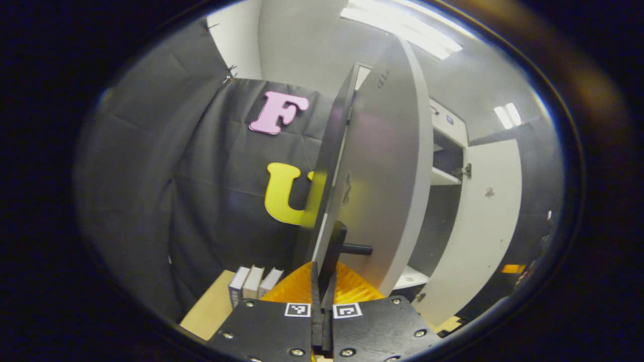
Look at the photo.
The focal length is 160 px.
From the viewpoint of this photo, pixel (201, 128) is 59.3 centimetres away.
A string stretched from pixel (203, 257) to pixel (232, 170) would measure 51.8 centimetres.
The estimated distance from pixel (244, 153) to pixel (201, 128) is 31.1 centimetres.
Of pixel (203, 257) and pixel (309, 285), the more distant from the viewpoint is pixel (203, 257).
